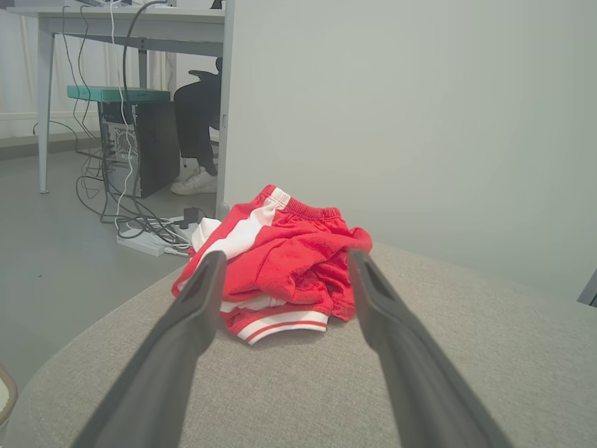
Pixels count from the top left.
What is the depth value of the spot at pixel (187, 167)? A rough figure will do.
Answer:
Around 188 cm.
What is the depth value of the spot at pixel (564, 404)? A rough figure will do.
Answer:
Around 24 cm.
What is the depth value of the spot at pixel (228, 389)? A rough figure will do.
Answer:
Around 23 cm.
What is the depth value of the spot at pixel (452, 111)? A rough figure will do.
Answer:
Around 65 cm.
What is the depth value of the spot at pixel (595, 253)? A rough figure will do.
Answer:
Around 63 cm.
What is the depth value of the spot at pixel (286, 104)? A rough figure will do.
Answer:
Around 78 cm.
